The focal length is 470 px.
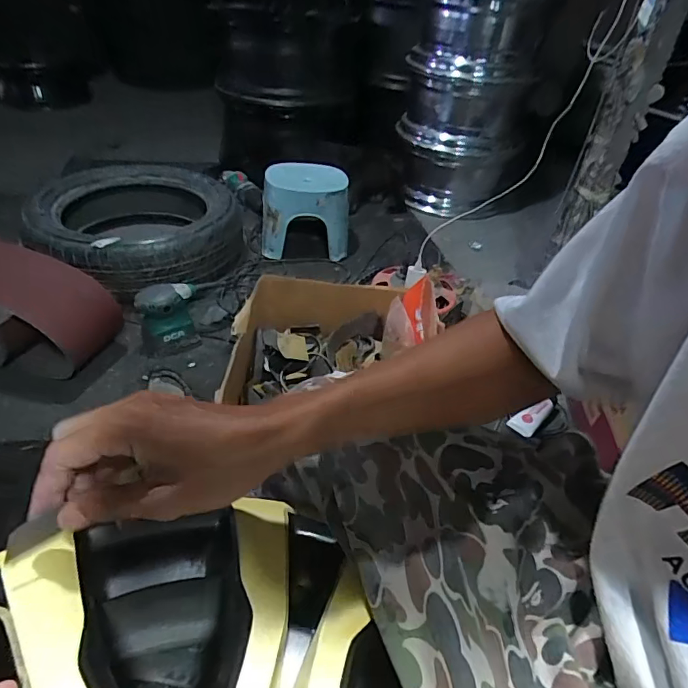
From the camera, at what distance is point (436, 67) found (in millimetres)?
1415

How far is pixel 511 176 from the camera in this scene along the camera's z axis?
1.671 metres

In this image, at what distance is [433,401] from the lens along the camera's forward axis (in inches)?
13.30

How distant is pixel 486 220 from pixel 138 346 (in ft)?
4.020

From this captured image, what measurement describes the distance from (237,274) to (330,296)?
36.2 cm

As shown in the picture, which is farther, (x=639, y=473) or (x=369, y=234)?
(x=369, y=234)

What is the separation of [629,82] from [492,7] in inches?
25.19

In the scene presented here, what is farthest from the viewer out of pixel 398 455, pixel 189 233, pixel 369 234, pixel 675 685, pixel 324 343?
pixel 369 234

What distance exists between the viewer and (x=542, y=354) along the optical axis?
0.321 m

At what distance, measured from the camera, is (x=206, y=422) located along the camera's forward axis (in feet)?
0.928

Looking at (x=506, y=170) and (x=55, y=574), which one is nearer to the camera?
(x=55, y=574)

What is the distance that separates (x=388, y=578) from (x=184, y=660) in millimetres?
276

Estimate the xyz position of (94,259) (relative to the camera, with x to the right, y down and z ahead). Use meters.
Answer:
(-0.557, -0.188, 1.041)

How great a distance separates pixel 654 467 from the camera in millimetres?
267

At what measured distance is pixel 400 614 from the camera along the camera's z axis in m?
0.307

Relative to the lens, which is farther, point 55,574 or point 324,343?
point 324,343

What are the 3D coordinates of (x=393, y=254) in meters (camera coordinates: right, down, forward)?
(0.143, -0.259, 1.350)

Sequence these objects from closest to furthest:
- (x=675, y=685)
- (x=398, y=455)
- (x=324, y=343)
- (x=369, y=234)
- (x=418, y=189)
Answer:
(x=675, y=685)
(x=398, y=455)
(x=324, y=343)
(x=369, y=234)
(x=418, y=189)

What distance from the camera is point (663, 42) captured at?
0.760m

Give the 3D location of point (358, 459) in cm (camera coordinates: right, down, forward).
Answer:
(1.1, 8.9, 35.8)

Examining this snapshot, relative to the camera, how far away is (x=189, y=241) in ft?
3.676

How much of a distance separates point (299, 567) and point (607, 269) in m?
0.318

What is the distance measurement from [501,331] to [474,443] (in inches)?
3.82
